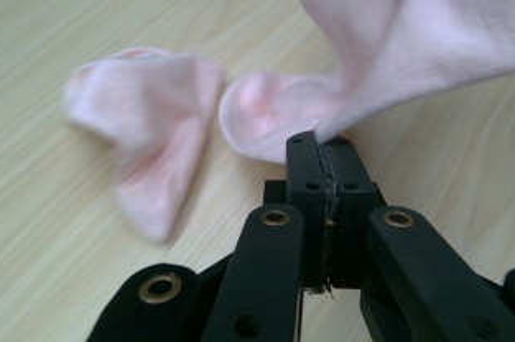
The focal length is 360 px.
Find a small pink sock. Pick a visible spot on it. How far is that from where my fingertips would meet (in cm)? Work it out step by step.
Where the fingertips would meet: at (316, 168), depth: about 11.4 cm
Small pink sock: at (142, 94), depth: about 14.6 cm
Forward = object depth - fingertip depth = 14.6 - 11.4 = 3.2 cm
Right of the fingertips: about -6.9 cm
Down from the fingertips: about -2.8 cm
Straight-line distance = sqrt(forward^2 + right^2 + down^2) = sqrt(3.2^2 + (-6.9)^2 + (-2.8)^2) = 8.1 cm
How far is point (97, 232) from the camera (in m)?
0.16
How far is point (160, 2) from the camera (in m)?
0.26
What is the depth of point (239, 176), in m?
0.17
